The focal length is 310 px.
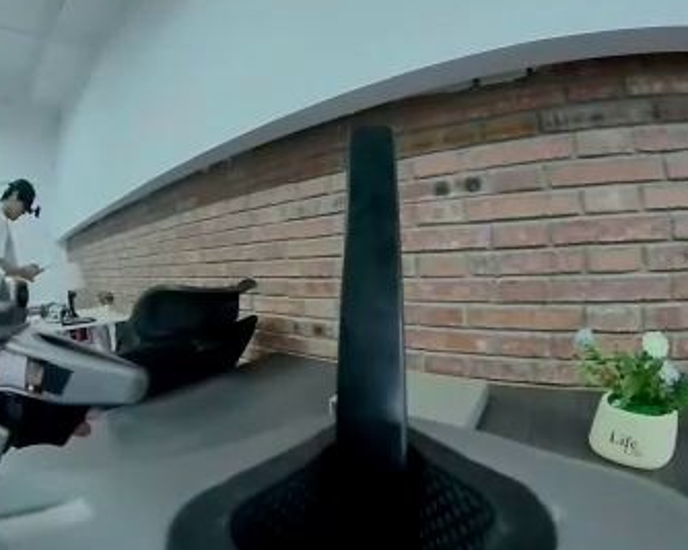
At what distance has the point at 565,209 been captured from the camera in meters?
0.51

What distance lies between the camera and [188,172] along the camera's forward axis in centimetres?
113.1

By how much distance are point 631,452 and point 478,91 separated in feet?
2.33

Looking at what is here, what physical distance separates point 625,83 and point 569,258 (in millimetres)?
379

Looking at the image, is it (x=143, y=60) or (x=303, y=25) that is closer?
(x=303, y=25)

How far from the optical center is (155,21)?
48.71 inches

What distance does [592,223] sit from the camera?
19.05 inches

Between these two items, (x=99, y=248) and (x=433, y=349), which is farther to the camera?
(x=99, y=248)

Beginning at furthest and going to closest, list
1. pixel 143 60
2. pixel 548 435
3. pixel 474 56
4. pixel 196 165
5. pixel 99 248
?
1. pixel 99 248
2. pixel 143 60
3. pixel 196 165
4. pixel 474 56
5. pixel 548 435

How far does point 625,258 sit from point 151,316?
978mm

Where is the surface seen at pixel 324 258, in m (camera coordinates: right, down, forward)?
(-0.054, -0.045, 0.854)

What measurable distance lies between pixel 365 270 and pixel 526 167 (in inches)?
24.20

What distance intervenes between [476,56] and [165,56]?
1.38 meters

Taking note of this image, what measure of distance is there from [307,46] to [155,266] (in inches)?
51.39

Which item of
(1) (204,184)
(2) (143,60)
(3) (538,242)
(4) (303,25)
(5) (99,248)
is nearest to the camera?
(3) (538,242)

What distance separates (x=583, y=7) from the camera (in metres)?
0.33

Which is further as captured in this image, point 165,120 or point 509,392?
point 165,120

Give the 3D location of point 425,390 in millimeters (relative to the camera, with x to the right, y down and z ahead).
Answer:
(144, 210, 532)

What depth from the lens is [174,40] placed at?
1.09m

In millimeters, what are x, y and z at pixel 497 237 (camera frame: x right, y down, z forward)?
(316, -75, 593)

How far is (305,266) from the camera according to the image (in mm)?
894

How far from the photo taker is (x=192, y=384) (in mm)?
733

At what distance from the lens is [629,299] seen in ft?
1.49
